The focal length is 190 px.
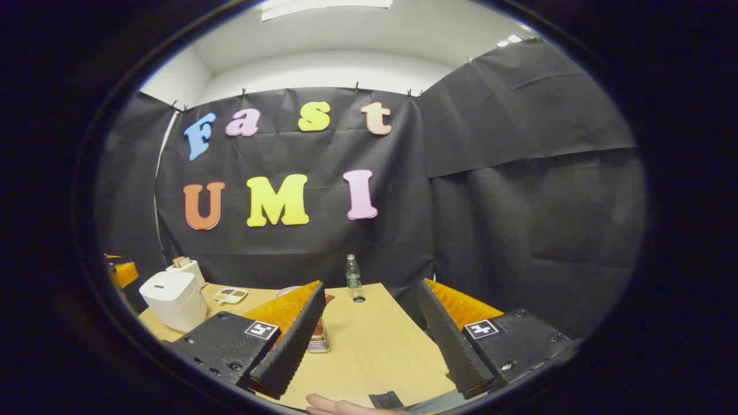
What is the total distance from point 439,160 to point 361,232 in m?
0.676

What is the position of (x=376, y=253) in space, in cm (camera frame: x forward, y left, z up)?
(107.8, -3.3, -28.1)

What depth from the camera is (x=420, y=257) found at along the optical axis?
44.53 inches

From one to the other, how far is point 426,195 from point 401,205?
0.184 m

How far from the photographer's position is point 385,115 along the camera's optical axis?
110.8 cm

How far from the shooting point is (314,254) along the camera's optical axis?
96.4 centimetres

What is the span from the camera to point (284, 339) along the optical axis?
63 millimetres

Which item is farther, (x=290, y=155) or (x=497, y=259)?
(x=290, y=155)

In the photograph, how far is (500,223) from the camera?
686 mm

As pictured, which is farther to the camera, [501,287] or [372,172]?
[372,172]

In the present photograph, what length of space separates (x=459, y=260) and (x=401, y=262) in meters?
0.363

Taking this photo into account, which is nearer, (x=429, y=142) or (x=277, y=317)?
(x=277, y=317)

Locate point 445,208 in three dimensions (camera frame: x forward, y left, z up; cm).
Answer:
(102.8, -44.3, 2.2)

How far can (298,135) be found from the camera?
0.967 metres

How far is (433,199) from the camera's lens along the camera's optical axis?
1.137 metres

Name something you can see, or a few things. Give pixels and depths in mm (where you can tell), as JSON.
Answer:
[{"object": "chopstick holder", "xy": [319, 343], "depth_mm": 375}, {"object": "rice cooker", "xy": [172, 300]}]

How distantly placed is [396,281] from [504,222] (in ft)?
2.512

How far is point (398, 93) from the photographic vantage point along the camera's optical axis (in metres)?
1.147
